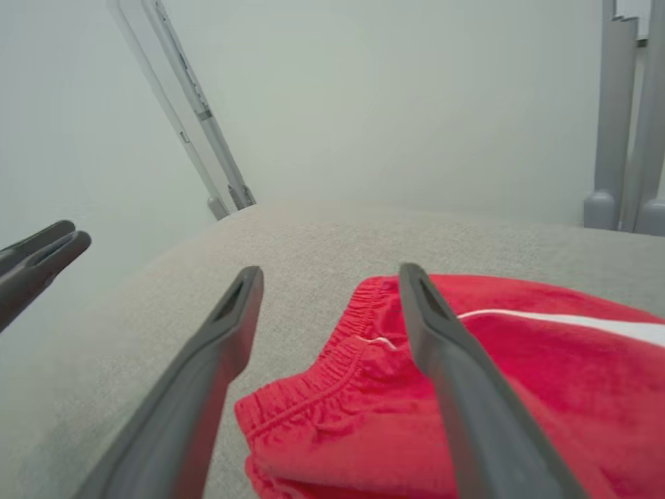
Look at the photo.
The point at (x=281, y=292) lies at roughly 303 mm from the camera.
Taking depth into account, the point at (x=656, y=114) and the point at (x=533, y=167) are 160 mm apart.
Measured from the camera, the closer of the point at (x=664, y=174) and the point at (x=488, y=400) is the point at (x=488, y=400).
Depth-wise, of the point at (x=656, y=114) and the point at (x=427, y=86), the nearer is the point at (x=656, y=114).
Of the point at (x=303, y=102) and the point at (x=533, y=167), the one nearer the lens is the point at (x=533, y=167).
The straight-line distance between the point at (x=664, y=174) and the point at (x=303, y=102) is 640 mm.
The real-world distance between the point at (x=281, y=292) and the point at (x=488, y=400) is approximately 249 mm.
